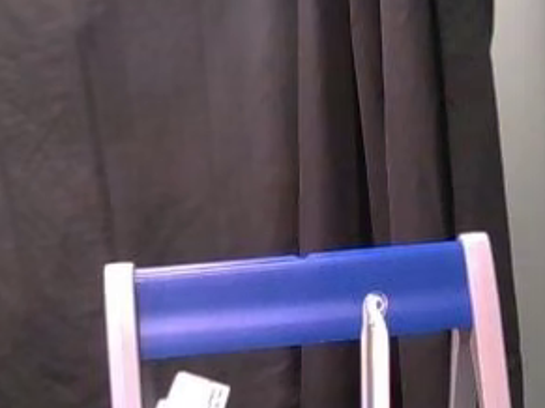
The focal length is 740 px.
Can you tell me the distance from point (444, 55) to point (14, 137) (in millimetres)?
760

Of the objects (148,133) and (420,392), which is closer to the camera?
(420,392)

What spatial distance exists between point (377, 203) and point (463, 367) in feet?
1.469

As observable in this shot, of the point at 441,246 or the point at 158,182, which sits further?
the point at 158,182

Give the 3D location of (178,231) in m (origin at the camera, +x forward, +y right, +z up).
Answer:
(1.253, -0.155, -0.048)

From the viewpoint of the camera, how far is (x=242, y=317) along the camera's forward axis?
0.559m

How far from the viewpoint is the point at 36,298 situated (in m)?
1.299

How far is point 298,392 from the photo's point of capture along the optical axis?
114.2cm

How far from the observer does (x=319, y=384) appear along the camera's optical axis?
1075 mm

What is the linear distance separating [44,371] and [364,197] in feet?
2.125

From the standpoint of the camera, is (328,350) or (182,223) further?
(182,223)

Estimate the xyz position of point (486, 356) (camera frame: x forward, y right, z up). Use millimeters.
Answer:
(559, 167, -119)

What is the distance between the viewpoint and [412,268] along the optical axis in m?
0.572

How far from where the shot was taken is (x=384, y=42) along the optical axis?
3.073 ft

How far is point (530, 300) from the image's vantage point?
1321 millimetres

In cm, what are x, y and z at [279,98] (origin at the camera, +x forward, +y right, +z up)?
(117.0, 1.4, 16.2)

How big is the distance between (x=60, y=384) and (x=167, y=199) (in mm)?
380

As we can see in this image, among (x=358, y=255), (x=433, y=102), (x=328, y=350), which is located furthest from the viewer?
(x=328, y=350)

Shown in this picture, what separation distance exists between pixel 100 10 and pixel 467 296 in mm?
906

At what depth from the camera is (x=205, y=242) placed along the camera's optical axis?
1.243 metres

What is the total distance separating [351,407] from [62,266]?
557 mm

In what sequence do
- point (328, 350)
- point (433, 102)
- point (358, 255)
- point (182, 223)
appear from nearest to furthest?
point (358, 255) < point (433, 102) < point (328, 350) < point (182, 223)

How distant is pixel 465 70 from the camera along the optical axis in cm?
90.6
